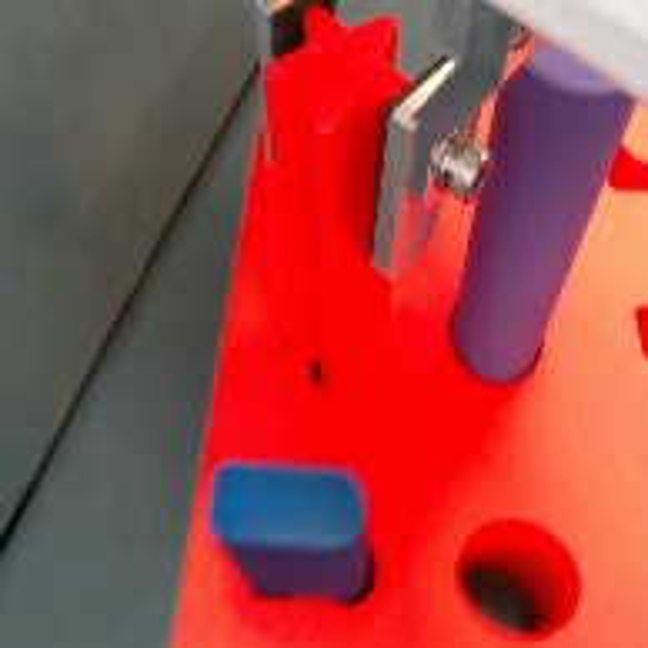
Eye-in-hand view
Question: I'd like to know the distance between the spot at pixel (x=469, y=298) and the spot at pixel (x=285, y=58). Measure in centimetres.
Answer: 9.0 cm

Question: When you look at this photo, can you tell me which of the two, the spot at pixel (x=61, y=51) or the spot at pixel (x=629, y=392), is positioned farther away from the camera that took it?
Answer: the spot at pixel (x=61, y=51)

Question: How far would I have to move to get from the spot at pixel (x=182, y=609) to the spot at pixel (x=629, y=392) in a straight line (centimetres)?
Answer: 16.6 cm

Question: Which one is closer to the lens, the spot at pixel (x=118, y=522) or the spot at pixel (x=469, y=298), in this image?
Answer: the spot at pixel (x=469, y=298)

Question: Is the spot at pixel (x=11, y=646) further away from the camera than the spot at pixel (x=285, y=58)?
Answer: yep

